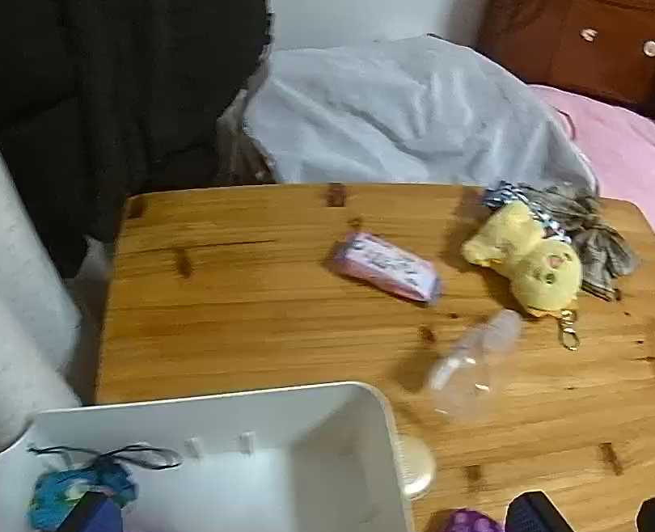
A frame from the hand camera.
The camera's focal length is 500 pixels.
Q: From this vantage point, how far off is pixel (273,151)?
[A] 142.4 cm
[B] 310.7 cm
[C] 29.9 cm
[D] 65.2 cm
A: D
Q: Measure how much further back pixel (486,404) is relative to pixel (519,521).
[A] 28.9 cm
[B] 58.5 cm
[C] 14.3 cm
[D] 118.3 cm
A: A
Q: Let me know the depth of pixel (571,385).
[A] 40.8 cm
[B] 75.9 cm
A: A
